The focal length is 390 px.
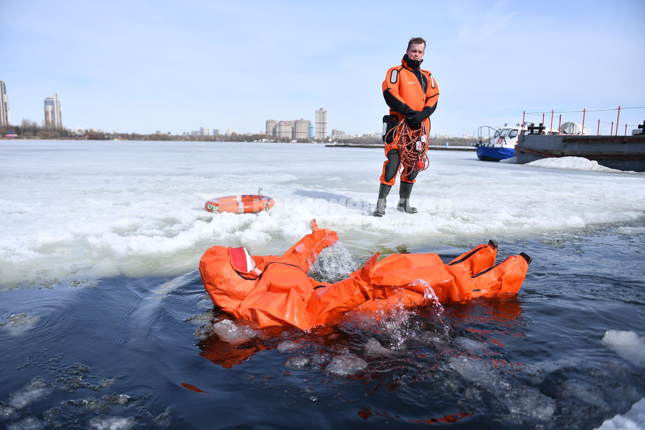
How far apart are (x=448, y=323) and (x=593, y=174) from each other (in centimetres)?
1246

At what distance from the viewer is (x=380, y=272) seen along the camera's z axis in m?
1.98

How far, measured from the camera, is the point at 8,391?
5.05 ft

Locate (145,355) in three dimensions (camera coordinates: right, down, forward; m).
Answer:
(-0.82, 0.65, 1.81)

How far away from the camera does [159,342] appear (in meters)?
1.94

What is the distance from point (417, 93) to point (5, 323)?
13.8ft

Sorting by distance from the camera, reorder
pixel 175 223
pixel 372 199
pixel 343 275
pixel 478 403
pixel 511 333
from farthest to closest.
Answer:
pixel 372 199, pixel 175 223, pixel 343 275, pixel 511 333, pixel 478 403

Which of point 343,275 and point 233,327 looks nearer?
point 233,327

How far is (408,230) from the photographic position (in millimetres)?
4121

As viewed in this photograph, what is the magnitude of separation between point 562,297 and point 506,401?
4.14ft

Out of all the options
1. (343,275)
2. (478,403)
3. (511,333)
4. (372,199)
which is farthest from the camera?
(372,199)

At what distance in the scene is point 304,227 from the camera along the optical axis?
4.12m

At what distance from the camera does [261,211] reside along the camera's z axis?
4879mm

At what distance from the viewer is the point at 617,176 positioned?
11.3m

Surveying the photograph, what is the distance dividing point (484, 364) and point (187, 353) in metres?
1.35

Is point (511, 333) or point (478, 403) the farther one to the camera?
point (511, 333)

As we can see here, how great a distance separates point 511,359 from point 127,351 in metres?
1.77

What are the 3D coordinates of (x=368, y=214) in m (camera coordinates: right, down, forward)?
(0.58, -0.01, 4.98)

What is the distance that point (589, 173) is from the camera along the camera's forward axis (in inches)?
492

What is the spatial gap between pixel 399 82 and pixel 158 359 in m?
3.82

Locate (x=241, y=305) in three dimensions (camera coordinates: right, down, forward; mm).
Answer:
(-432, 480, 2082)

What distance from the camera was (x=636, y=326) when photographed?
6.63ft

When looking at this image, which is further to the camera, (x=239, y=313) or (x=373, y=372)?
(x=239, y=313)
